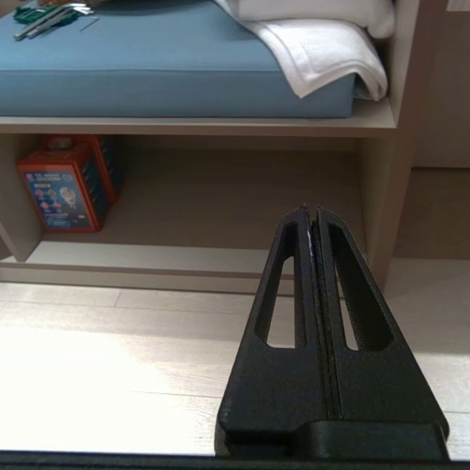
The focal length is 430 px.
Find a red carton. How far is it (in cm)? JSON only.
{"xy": [66, 186], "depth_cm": 94.1}
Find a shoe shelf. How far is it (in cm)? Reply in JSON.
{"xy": [194, 257], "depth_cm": 96.3}
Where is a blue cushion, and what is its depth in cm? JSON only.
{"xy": [128, 72], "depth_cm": 67.4}
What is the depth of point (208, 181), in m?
1.160
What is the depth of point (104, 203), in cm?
105.9
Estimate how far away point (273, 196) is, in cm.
110.8
